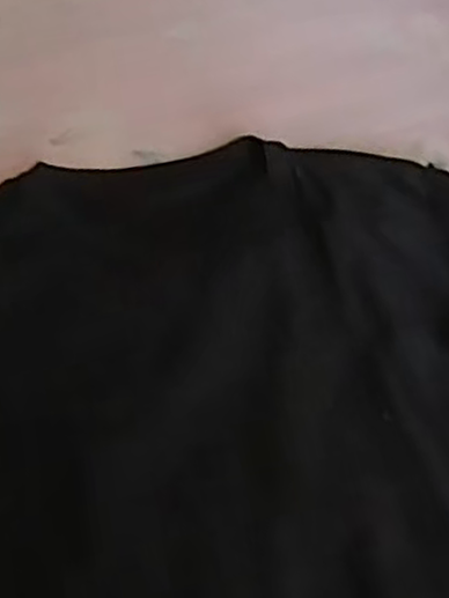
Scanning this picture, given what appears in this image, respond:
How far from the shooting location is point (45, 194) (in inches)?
27.24

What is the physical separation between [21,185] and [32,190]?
12 mm

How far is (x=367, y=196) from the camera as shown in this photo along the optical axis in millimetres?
702

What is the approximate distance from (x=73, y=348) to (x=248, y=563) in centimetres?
19.5

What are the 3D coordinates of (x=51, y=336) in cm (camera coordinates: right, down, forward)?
(-12.9, 2.7, 62.1)

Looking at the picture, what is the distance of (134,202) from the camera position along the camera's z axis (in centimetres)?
68.7

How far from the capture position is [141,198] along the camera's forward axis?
690 mm

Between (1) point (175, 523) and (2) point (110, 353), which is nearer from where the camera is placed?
(1) point (175, 523)

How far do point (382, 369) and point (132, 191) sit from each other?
9.86 inches

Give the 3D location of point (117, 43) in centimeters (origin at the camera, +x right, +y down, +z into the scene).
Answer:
(-11.2, -26.8, 84.8)

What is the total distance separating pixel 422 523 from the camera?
542 mm

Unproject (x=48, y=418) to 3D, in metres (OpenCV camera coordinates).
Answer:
(-0.122, 0.081, 0.582)

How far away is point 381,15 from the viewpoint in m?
0.922

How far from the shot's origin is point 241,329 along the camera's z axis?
2.026ft

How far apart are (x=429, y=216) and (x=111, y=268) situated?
10.22 inches

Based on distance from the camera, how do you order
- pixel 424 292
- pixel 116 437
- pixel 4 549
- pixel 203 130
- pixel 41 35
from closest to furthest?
pixel 4 549 < pixel 116 437 < pixel 424 292 < pixel 203 130 < pixel 41 35

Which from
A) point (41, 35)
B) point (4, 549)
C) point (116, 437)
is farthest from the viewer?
point (41, 35)

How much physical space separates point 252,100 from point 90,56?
17.6 cm

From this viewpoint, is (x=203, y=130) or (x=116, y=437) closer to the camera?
(x=116, y=437)

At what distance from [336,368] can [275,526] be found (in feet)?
0.397

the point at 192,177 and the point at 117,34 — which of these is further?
the point at 117,34

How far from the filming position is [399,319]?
630 millimetres

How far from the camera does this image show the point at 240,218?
67.4cm
